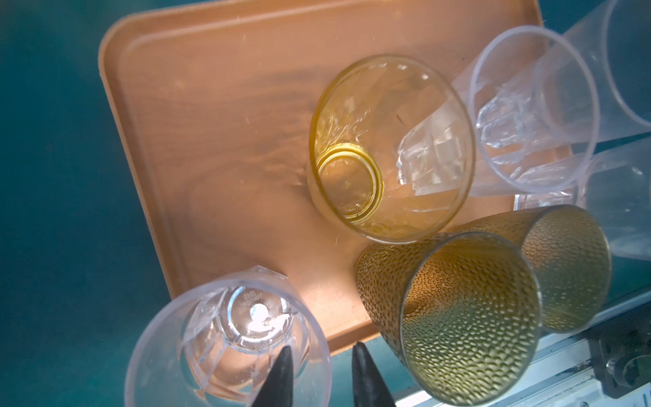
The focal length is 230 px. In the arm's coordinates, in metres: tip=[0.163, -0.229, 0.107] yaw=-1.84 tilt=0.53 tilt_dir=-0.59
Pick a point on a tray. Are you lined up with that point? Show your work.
Tray: at (218, 74)
Going straight down, the gripper lands at: (298, 293)
Error right in the picture ≈ -0.063 m
Error up in the picture ≈ 0.165 m
Picture right, in the arm's axes = (cos(yaw), sin(yaw)) = (cos(-1.84), sin(-1.84)) = (-0.266, -0.964)
Picture up, in the arm's axes = (-sin(yaw), cos(yaw)) = (0.964, -0.266)
Move = error right × picture right + error up × picture up = -0.063 × (-0.266, -0.964) + 0.165 × (0.964, -0.266) = (0.176, 0.017) m
Target = tip + move = (0.163, -0.229) + (0.176, 0.017) = (0.339, -0.212) m
Length of the move = √(0.176² + 0.017²) = 0.177 m
Lined up (within 0.02 m)? 0.177 ≥ 0.02, so no
